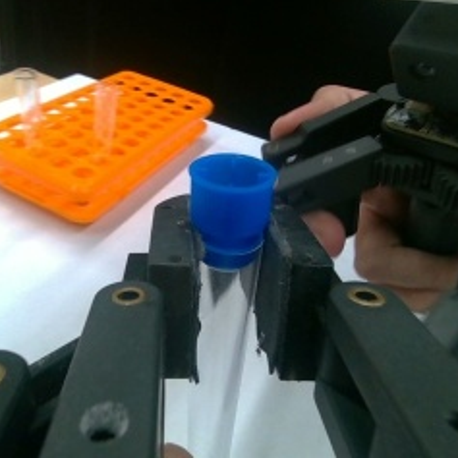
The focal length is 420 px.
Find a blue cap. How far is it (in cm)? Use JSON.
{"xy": [230, 213], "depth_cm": 9.0}
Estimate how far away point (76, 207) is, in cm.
33.7
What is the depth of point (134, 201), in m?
0.388
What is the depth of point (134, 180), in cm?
37.4
